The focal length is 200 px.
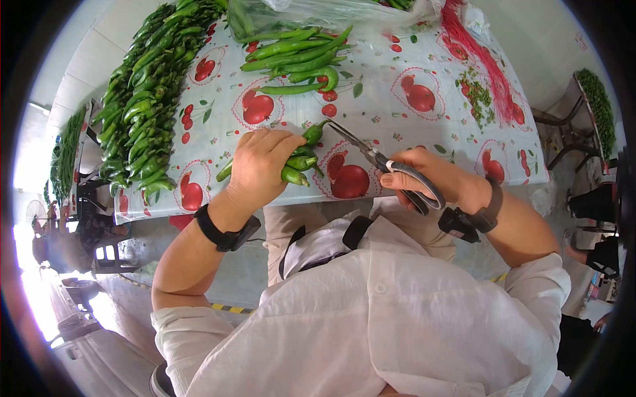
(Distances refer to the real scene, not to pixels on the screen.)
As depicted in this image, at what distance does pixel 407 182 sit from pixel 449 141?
0.18 m

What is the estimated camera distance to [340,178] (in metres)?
0.32

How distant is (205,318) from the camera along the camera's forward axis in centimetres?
20.1

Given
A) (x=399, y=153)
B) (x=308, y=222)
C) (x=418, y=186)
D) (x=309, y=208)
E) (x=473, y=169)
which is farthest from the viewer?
(x=309, y=208)

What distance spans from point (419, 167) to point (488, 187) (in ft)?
0.32

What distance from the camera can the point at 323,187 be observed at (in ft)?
1.04

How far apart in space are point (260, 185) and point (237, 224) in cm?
6.6

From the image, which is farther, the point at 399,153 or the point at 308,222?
the point at 308,222

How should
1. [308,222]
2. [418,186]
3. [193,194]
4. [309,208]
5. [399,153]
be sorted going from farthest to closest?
1. [309,208]
2. [308,222]
3. [193,194]
4. [399,153]
5. [418,186]

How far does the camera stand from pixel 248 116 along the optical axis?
332mm

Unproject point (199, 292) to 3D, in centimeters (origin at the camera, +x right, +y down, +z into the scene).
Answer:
(-18.5, 14.3, 24.0)

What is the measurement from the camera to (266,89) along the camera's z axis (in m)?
0.32

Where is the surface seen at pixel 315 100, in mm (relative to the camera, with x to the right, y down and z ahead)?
(-11, -169, 323)

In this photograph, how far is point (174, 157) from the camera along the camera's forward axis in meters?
0.35

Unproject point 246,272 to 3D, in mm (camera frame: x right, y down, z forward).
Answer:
(-443, 440, 1075)

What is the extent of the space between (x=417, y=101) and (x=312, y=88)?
19.0 cm

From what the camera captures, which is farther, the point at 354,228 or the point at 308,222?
the point at 308,222

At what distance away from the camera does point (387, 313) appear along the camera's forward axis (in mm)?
162

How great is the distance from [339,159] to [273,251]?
0.30m

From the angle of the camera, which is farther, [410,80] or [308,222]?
[308,222]

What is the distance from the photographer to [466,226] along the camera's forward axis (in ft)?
0.77

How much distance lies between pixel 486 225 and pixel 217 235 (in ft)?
1.17

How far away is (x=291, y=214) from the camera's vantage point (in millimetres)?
525
